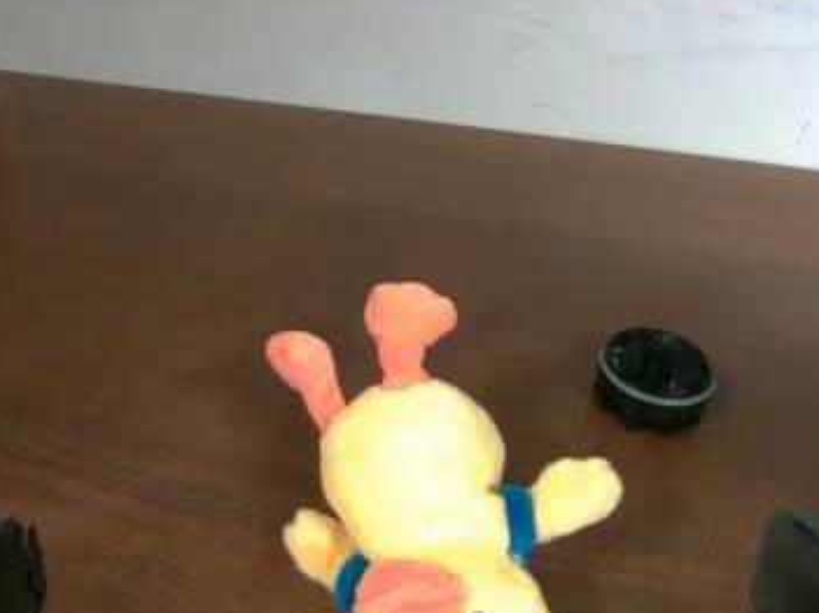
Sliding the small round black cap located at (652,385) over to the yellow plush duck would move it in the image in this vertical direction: down.
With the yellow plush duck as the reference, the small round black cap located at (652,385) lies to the right in the picture.
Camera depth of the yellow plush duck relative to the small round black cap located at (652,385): closer.
